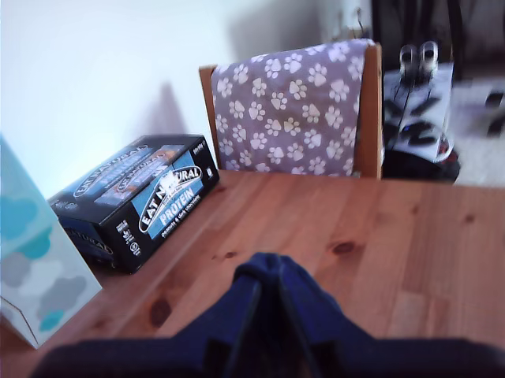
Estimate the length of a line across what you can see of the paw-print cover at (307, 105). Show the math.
Real size ~ 27.1 cm
Edges: (212, 100), (359, 108)
Size in the image = sqrt((359 - 212)**2 + (108 - 100)**2) = 147 px
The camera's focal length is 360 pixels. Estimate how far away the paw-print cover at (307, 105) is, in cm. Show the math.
Distance from the camera = focal length * real size / size in the image = 360 * 27.1 / 147 = 66.4 cm
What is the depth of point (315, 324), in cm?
8.5
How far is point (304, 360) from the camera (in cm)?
8.0
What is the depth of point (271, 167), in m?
0.68
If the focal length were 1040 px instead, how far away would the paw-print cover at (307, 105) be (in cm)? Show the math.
Distance from the camera = focal length * real size / size in the image = 1040 * 27.1 / 147 = 191.7 cm
